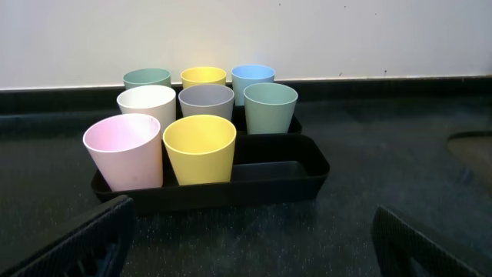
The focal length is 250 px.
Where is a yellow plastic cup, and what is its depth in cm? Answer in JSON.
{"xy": [195, 166], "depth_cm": 25.2}
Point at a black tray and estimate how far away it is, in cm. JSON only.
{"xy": [280, 168], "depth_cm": 35.4}
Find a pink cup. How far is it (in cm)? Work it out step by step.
Pixel: (121, 139)
Endpoints: (120, 115), (124, 189)
Size in pixels = √((124 - 120)² + (189 - 115)²) = 74 px
Actual size ≈ 8.6 cm
Depth = focal length · actual size / size in pixels = 250 · 8.6 / 74 = 29.1 cm
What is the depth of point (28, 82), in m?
0.465
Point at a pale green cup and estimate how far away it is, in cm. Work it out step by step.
Pixel: (267, 123)
Endpoints: (245, 109), (293, 107)
Size in pixels = √((293 - 245)² + (109 - 107)²) = 48 px
Actual size ≈ 7.0 cm
Depth = focal length · actual size / size in pixels = 250 · 7.0 / 48 = 36.5 cm
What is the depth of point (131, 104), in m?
0.357
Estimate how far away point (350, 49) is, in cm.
49.4
